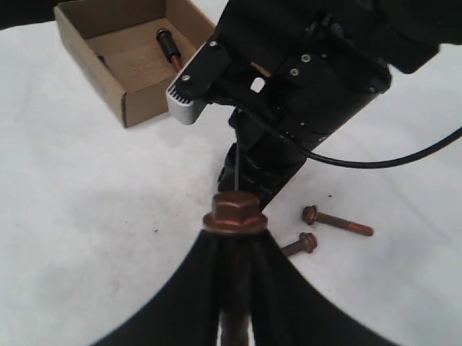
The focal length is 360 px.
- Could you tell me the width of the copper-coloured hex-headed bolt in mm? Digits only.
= 17
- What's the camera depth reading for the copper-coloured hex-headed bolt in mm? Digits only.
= 107
